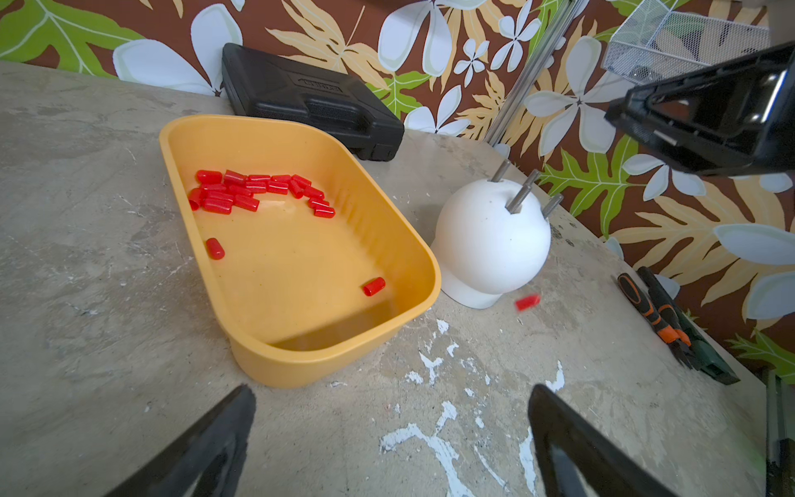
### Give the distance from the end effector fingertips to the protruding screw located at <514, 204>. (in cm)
20.9 cm

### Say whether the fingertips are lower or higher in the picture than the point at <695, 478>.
higher

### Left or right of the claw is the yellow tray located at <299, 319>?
left

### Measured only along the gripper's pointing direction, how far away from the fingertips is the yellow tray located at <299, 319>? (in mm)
111 mm

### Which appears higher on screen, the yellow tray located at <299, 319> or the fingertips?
the yellow tray located at <299, 319>

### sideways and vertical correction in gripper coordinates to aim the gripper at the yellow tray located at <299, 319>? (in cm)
left: 7.6 cm; down: 6.3 cm

